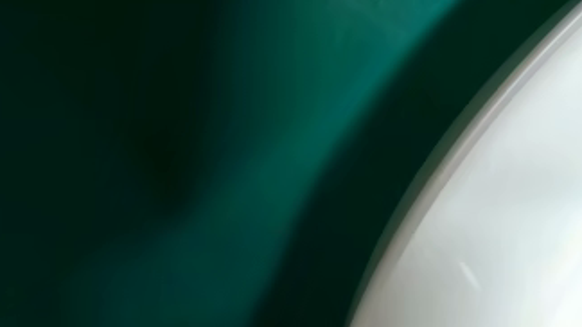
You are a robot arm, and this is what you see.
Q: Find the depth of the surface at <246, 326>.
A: In camera coordinates, the surface at <246, 326> has a depth of 8.8 cm.
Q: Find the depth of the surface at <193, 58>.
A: In camera coordinates, the surface at <193, 58> has a depth of 7.6 cm.
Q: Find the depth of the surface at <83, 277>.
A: In camera coordinates, the surface at <83, 277> has a depth of 8.3 cm.
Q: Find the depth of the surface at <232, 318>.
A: In camera coordinates, the surface at <232, 318> has a depth of 8.8 cm.
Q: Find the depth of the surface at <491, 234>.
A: In camera coordinates, the surface at <491, 234> has a depth of 8.7 cm.
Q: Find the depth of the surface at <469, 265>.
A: In camera coordinates, the surface at <469, 265> has a depth of 8.8 cm.
